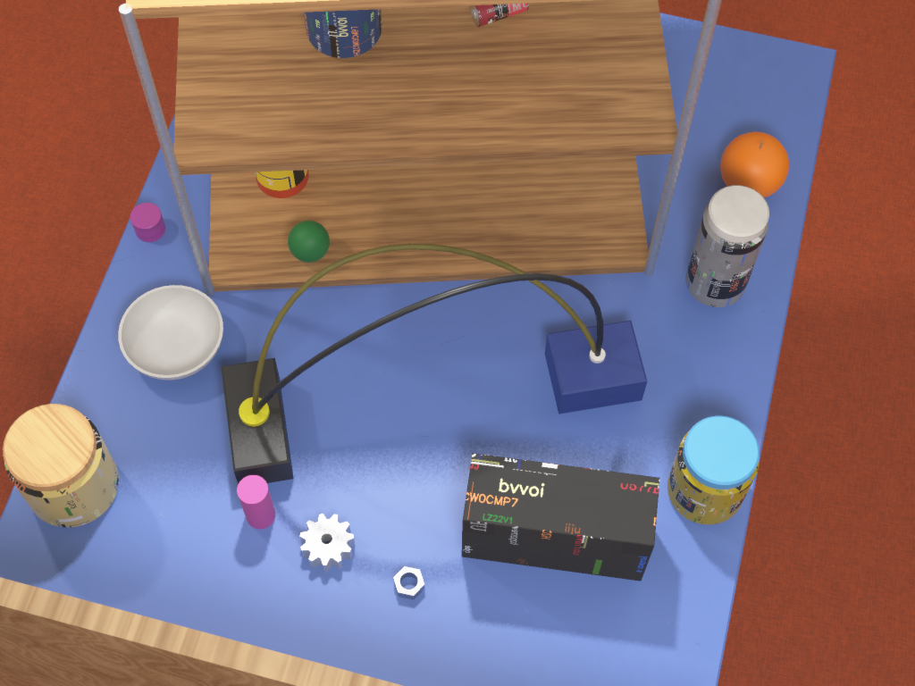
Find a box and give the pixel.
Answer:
(559, 516)

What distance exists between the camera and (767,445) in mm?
2318

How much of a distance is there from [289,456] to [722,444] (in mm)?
409

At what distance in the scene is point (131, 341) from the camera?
4.829ft

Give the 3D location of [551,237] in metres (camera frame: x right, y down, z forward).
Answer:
(0.098, -0.110, 1.532)

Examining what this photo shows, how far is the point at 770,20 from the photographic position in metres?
2.70

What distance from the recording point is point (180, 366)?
147.1cm

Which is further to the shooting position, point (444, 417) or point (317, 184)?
point (317, 184)

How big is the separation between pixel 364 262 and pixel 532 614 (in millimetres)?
405

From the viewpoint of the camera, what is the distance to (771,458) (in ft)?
7.57

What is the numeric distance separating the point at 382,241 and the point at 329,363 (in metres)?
0.14

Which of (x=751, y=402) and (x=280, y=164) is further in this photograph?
(x=751, y=402)

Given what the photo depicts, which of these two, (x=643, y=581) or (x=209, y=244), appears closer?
(x=643, y=581)

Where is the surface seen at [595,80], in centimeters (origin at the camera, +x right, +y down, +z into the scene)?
(12.7, -24.2, 135.7)

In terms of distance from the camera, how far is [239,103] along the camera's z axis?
52.88 inches

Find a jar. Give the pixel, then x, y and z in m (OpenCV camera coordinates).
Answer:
[60,465], at (-0.355, 0.110, 1.315)

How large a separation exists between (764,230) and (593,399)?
0.757 feet

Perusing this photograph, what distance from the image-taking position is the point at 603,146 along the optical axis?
1324 mm

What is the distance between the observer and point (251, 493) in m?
1.34
